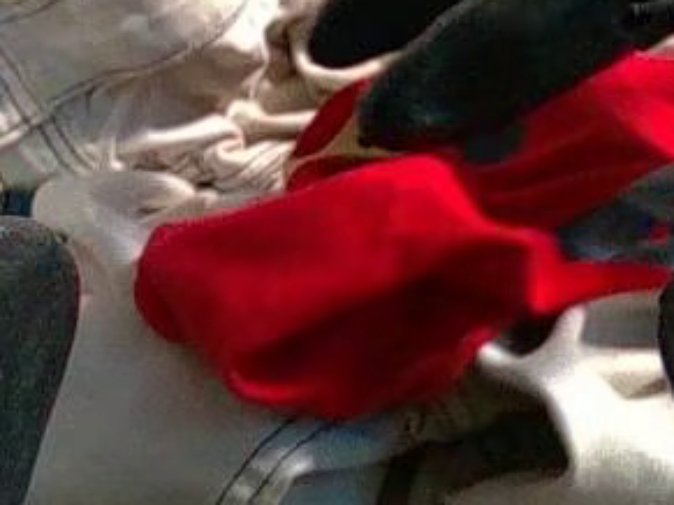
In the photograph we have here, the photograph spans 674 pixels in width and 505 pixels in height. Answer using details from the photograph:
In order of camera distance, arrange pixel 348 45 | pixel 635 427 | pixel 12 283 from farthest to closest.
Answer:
pixel 348 45
pixel 635 427
pixel 12 283

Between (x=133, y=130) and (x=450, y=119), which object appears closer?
(x=450, y=119)

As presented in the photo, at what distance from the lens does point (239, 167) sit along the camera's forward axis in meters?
0.348

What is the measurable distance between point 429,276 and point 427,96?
4.1 cm

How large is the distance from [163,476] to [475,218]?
0.104 meters

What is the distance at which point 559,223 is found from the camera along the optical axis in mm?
223

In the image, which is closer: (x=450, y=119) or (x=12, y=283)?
(x=12, y=283)

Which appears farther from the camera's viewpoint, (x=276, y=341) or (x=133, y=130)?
(x=133, y=130)

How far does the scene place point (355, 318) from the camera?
0.695 feet

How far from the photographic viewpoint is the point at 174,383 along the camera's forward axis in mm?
238

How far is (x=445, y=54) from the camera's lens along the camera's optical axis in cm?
20.7

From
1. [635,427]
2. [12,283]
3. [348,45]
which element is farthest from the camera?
[348,45]

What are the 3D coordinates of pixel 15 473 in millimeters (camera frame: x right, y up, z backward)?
(-29, -20, -83)

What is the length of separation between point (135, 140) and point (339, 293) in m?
0.158

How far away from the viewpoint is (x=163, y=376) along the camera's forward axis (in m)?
0.240

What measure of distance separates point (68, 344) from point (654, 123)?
19.8 centimetres

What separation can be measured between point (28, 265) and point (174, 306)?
14.1cm

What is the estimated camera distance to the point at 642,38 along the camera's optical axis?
213 millimetres

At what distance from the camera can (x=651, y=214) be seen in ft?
0.733

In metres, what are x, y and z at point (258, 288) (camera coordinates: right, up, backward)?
(-0.018, -0.008, -0.214)

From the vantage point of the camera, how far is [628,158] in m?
0.241

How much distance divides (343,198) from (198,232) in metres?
0.039

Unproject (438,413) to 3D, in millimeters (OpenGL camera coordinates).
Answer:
(23, -37, -220)
